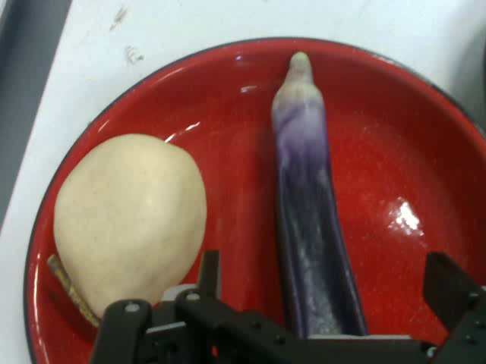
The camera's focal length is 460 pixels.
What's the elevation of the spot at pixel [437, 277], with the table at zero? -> 8.2 cm.
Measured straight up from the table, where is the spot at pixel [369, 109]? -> 1.7 cm.
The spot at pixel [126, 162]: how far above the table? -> 6.7 cm.
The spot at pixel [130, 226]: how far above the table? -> 6.6 cm.
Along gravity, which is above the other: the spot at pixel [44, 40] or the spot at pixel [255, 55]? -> The spot at pixel [255, 55].
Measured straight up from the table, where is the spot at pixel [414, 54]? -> 0.0 cm.
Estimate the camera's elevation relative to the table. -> 25.2 cm.
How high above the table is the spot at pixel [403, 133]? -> 1.6 cm.
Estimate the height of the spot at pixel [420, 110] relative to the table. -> 2.9 cm.
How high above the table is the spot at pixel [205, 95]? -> 1.9 cm.
